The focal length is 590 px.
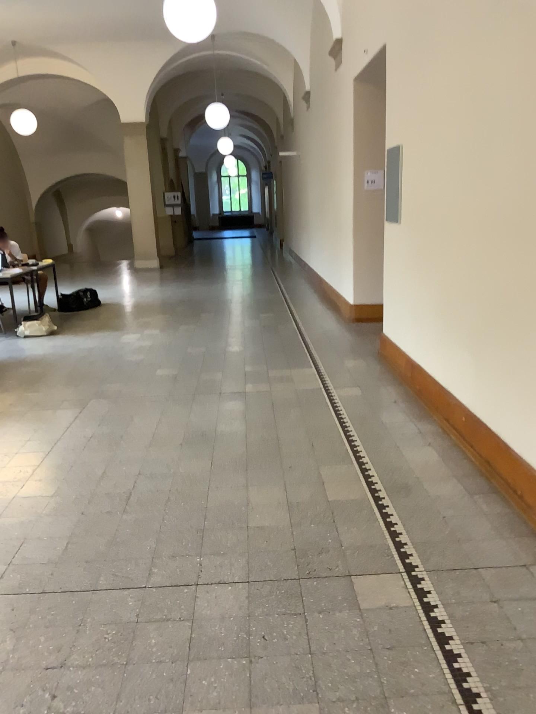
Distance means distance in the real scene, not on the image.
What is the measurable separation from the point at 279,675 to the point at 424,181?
129 inches

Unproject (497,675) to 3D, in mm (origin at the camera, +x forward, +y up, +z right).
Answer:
(1834, -1006, 710)

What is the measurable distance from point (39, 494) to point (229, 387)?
1.93 m

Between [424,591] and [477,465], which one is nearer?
[424,591]

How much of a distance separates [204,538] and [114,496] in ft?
2.11

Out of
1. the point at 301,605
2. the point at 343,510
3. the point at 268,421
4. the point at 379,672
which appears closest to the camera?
the point at 379,672

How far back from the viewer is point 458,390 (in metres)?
3.67

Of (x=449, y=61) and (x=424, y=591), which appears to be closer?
(x=424, y=591)

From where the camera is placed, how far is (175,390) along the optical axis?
15.5 ft

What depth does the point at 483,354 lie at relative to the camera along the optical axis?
127 inches

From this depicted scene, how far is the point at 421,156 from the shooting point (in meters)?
4.10

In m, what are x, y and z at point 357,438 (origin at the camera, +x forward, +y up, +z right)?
(3.69, -0.55, 0.56)

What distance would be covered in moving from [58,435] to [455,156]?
3.01 metres

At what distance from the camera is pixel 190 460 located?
346 cm

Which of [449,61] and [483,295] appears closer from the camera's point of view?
[483,295]

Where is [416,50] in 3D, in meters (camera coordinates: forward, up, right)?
(4.11, 2.07, 1.03)

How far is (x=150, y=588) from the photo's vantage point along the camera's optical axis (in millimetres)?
2305

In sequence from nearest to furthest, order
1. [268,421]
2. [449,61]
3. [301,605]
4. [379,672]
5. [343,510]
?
[379,672] < [301,605] < [343,510] < [449,61] < [268,421]

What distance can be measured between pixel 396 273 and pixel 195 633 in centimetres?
361

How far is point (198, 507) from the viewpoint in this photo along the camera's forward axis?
9.57ft

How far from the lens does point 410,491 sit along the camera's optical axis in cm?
299

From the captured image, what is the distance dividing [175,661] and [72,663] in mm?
339

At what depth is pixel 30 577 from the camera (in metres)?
2.40
